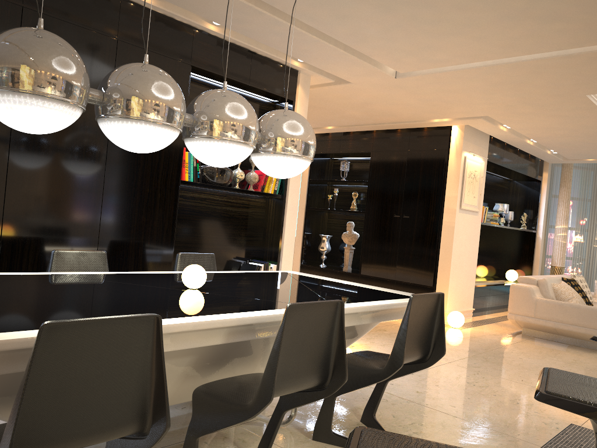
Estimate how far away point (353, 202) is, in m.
8.28
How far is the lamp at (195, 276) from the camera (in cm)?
264.3
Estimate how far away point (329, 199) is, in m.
8.56
